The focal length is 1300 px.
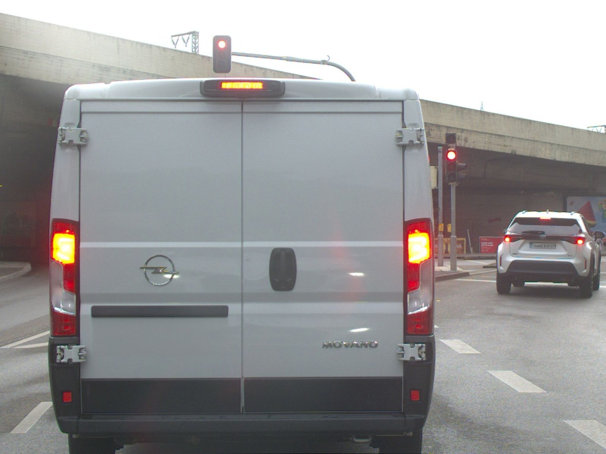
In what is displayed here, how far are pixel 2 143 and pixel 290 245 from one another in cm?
4493

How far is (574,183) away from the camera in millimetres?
69410

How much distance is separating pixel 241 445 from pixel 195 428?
13.0 inches

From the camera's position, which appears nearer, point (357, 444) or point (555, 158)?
point (357, 444)

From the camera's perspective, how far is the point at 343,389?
661 centimetres

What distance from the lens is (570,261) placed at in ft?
76.2

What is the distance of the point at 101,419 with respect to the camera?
661 cm

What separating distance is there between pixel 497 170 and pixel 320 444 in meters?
56.6

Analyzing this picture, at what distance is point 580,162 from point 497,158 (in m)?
6.43

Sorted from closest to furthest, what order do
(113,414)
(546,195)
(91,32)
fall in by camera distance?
(113,414) → (91,32) → (546,195)

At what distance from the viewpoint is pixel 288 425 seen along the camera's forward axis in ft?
21.9

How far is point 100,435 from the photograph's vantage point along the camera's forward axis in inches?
260

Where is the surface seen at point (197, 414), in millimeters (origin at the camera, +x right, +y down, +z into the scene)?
(-541, 957, 6654)

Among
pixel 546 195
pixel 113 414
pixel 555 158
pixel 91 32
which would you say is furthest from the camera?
pixel 546 195

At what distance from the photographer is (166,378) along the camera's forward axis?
6709 mm

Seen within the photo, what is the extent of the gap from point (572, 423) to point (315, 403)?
11.9 ft

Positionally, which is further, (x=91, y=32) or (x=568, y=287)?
(x=91, y=32)

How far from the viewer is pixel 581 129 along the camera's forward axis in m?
64.3

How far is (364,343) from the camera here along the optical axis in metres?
6.67

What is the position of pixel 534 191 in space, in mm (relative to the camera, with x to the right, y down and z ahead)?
(12843, -1944, 71949)

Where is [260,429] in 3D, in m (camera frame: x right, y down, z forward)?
(-0.22, 1.02, 6.60)

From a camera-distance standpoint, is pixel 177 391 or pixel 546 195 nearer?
pixel 177 391

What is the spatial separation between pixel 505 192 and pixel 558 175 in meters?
4.71
